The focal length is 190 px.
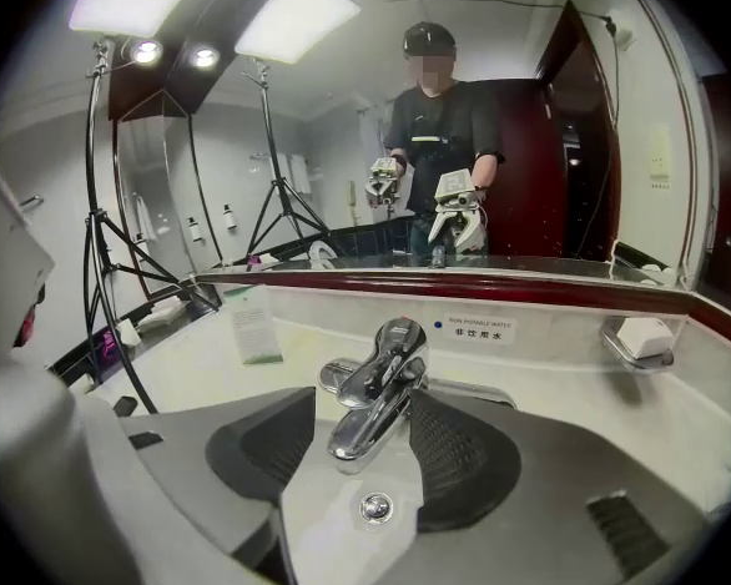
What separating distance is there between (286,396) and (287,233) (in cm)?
169.4

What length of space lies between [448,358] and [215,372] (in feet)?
1.432

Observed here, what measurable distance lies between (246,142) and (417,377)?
5.717 ft

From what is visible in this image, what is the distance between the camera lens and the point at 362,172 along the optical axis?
153.5 centimetres

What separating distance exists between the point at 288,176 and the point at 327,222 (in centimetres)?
61.3

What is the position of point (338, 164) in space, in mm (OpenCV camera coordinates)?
(-250, -1206, 1559)

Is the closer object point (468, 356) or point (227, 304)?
point (468, 356)

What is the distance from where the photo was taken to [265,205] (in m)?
0.647

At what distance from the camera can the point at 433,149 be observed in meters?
0.665

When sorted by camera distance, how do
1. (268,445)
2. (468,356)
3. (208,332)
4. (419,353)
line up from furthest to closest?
(208,332)
(468,356)
(419,353)
(268,445)

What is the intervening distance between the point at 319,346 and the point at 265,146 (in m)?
1.648

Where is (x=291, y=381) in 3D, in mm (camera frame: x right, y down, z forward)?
(-119, 142, 275)

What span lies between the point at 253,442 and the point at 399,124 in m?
1.054

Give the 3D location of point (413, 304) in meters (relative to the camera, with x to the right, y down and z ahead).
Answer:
(0.069, 0.018, 0.266)

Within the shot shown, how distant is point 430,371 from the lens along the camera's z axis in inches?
9.95

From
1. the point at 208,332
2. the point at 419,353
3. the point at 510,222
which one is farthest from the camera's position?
the point at 510,222

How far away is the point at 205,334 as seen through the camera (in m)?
0.452

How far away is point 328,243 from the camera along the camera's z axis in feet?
5.650

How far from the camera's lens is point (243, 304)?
0.997 ft

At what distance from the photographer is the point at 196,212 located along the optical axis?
2.966ft

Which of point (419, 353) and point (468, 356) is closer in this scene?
point (419, 353)

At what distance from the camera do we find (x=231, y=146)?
0.958 m

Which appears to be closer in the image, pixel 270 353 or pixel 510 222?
pixel 270 353
